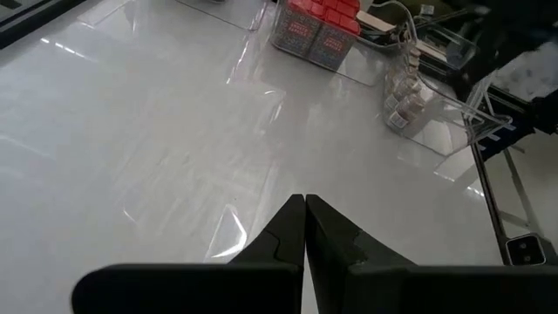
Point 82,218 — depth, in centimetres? around 26.1 cm
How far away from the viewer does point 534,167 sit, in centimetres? around 215.1 cm
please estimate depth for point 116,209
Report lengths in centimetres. around 27.5 cm
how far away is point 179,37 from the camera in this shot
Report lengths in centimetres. around 44.6 cm
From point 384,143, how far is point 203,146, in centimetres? around 29.2 cm
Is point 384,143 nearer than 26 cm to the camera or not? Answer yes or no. no
